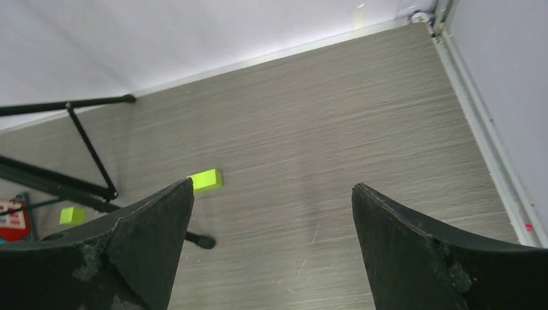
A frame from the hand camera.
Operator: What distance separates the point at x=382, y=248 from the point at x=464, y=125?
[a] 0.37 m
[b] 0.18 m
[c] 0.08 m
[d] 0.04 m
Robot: [a] 0.37 m
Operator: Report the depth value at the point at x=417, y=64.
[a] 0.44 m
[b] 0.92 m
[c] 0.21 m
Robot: [a] 0.44 m
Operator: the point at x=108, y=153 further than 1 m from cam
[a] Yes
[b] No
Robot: [b] No
